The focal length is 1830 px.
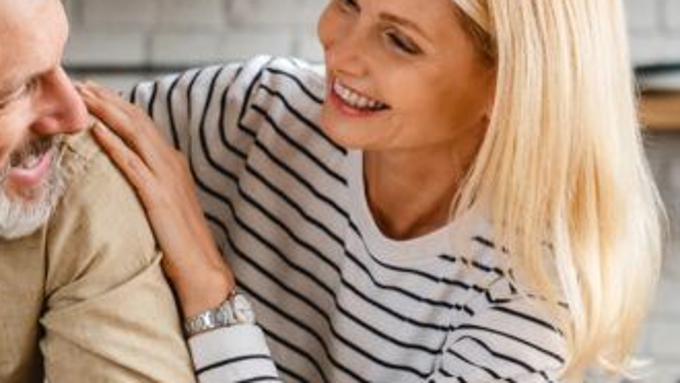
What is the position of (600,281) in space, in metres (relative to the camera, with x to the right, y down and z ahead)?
(0.27, 0.09, 1.90)

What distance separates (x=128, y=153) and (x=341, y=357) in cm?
35

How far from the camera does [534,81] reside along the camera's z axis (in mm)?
1903

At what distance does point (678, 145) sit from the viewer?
412cm

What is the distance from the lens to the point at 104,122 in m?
1.90

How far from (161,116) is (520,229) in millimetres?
523

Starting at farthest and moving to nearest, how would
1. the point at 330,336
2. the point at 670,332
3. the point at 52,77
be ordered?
the point at 670,332 → the point at 330,336 → the point at 52,77

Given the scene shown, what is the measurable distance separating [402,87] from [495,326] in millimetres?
270

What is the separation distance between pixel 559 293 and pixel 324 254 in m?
0.31

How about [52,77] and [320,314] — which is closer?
[52,77]

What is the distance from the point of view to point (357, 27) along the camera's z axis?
197 cm

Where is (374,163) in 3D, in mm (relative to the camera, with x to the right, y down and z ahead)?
(39, -32, 2097)

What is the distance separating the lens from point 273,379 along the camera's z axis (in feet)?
5.90

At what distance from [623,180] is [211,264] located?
0.45 meters

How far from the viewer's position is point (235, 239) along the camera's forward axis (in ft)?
6.92

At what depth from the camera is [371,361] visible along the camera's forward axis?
2015mm

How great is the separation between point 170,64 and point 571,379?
221 centimetres

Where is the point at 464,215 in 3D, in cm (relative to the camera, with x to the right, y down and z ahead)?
(13, 3, 197)

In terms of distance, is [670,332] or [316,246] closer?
[316,246]

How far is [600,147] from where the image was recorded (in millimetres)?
1938

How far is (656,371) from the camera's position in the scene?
4083 millimetres

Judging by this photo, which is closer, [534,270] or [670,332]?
[534,270]

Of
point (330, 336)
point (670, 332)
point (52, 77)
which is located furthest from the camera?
point (670, 332)
